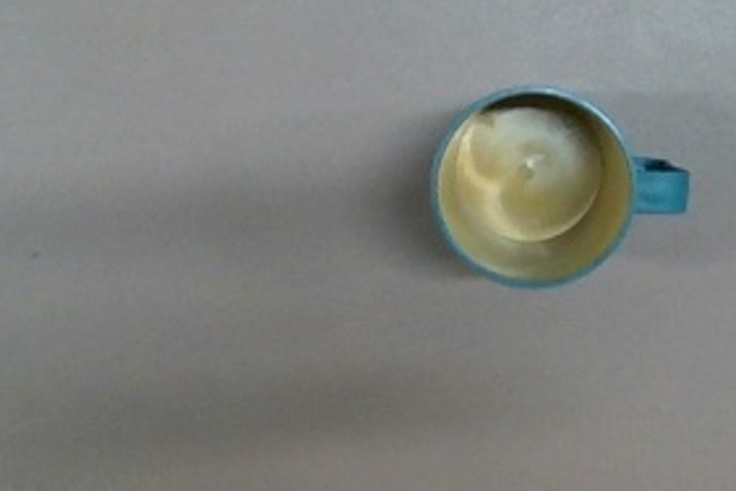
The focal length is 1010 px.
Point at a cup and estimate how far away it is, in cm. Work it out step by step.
Location: (536, 178)
Edges: (453, 128), (618, 247)
Apparent size = √((618 - 453)² + (247 - 128)²) = 203 px
Physical size ≈ 10.0 cm
Depth = focal length × physical size / apparent size = 1010 × 10.0 / 203 = 49.8 cm
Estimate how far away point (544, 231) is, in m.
0.512
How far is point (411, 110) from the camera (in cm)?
50.0
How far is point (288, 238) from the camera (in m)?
0.517
